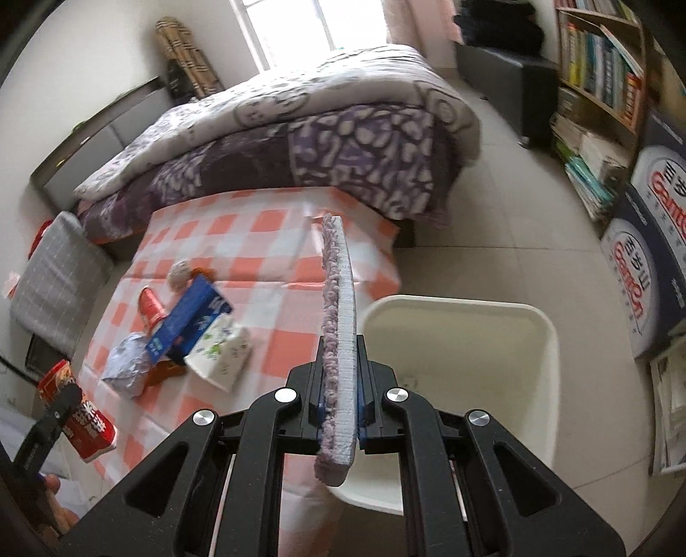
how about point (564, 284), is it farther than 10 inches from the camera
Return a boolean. true
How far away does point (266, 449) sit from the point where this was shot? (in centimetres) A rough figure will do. ~5 centimetres
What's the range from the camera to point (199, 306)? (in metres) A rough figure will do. ~0.32 metres
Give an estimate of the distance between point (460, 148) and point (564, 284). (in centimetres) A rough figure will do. ~42 centimetres
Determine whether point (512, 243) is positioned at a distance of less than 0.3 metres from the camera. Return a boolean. false
